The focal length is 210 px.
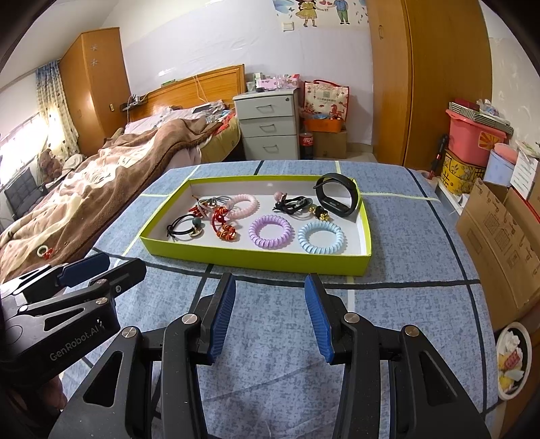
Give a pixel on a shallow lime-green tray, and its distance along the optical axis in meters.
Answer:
(256, 258), 0.206 meters

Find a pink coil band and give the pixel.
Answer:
(243, 206)

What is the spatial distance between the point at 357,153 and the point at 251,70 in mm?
1159

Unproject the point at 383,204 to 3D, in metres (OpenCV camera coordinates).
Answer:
(0.172, -0.033, 0.278)

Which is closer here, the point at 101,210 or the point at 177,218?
the point at 177,218

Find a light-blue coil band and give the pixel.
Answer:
[321, 237]

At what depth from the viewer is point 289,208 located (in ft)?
0.921

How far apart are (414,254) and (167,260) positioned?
0.309 m

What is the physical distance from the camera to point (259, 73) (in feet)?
4.518

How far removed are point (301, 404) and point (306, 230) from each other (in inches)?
7.46

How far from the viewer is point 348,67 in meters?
1.200

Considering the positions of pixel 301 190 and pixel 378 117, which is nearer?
pixel 301 190

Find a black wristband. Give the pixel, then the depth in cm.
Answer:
(335, 198), 30.3 cm

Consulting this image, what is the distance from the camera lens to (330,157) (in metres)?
1.563

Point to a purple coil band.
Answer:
[270,231]

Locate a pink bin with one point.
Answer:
[473, 138]

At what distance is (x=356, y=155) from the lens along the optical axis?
156.8cm

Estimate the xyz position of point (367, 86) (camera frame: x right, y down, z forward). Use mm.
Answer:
(796, -1131, 1260)

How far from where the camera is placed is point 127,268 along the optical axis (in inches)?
4.84

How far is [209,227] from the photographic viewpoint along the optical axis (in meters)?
0.285

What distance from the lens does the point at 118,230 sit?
0.312 m

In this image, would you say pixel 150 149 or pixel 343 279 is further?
pixel 150 149

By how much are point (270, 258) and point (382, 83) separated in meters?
1.463
